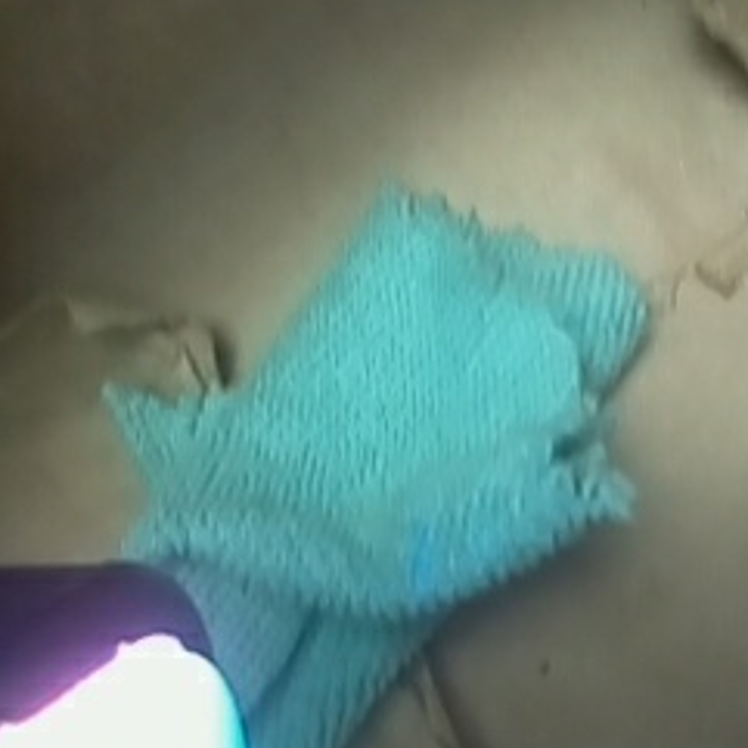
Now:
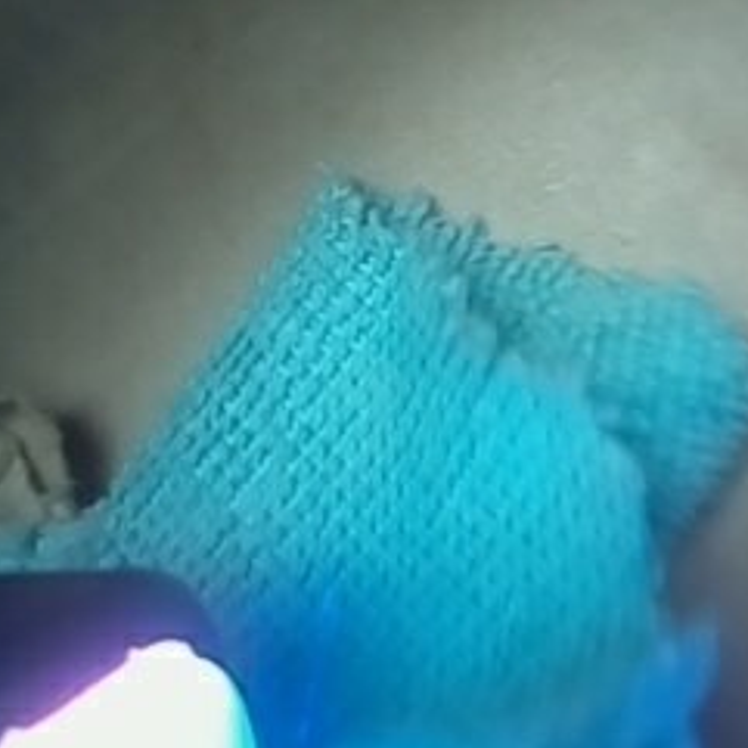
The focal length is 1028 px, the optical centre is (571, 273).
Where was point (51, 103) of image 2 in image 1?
[190, 125]
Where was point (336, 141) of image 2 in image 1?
[381, 157]
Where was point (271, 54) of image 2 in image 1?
[338, 98]
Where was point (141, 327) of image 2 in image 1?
[251, 274]
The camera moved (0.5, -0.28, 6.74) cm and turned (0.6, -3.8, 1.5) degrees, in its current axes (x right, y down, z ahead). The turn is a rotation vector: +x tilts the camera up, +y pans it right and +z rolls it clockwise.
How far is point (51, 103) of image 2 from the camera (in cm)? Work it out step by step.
Match in image 1: (190, 125)
Lens distortion: too large to triangulate
Estimated depth ≈ 11.9 cm
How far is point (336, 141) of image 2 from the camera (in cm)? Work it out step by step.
Match in image 1: (381, 157)
Lens distortion: small
Corrected for the turn = (381, 157) rotated by (-0.6, 3.8, -1.5) degrees = (448, 173)
Parallax in x = 448 - 336 = 112 px
Pixels from centre = 448 - 571 = -123 px
Depth = (focal length · move right - pixels from centre · move ahead) / parallax = (1028 · 0.5 - (-123) · 6.74) / 112 = (514 - (-829.02)) / 112 = 1343.02 / 112 = 12.0 cm
